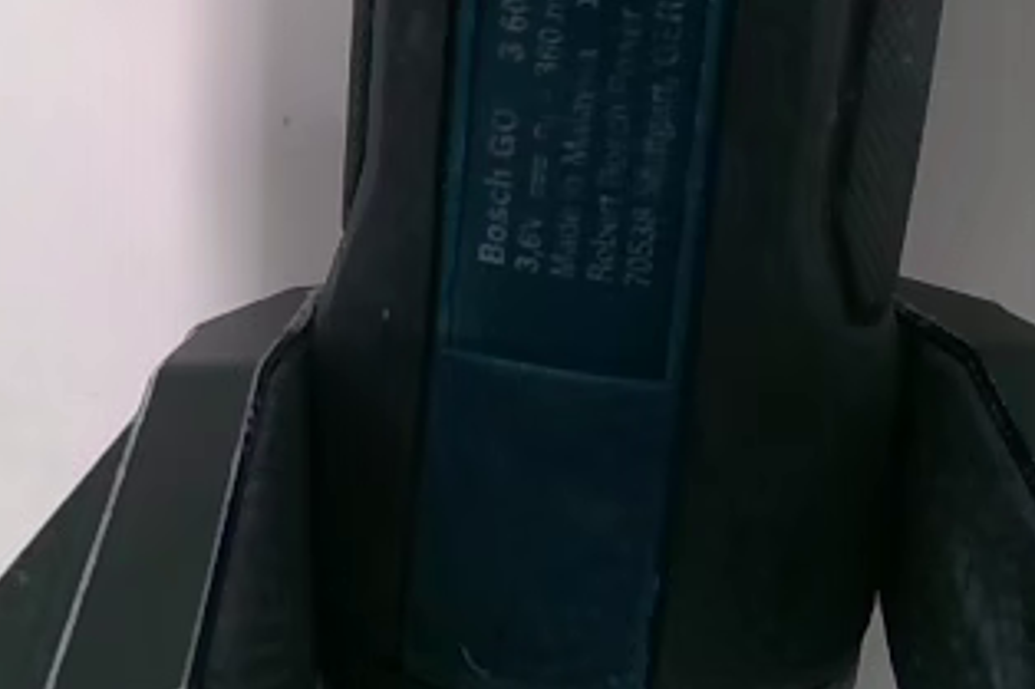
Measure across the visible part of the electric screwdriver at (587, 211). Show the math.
Actual size ≈ 3.2 cm
Edge pixels: (349, 192), (900, 238)
Size in the image = √((900 − 349)² + (238 − 192)²) = 553 px
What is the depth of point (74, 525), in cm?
6.7
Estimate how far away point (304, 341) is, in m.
0.083
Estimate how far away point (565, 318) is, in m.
0.071
